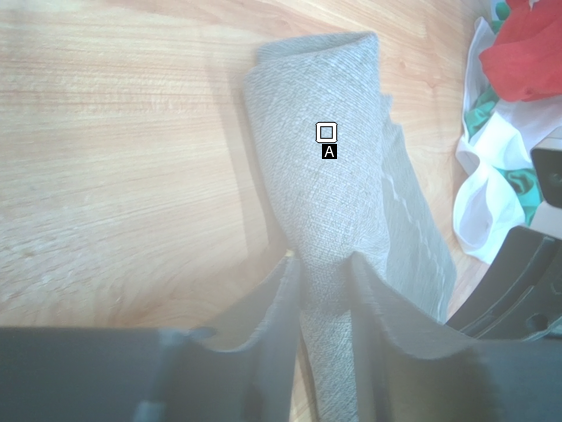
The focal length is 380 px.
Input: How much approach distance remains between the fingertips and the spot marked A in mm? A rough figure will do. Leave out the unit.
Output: 28
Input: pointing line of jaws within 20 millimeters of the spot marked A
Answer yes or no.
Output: no
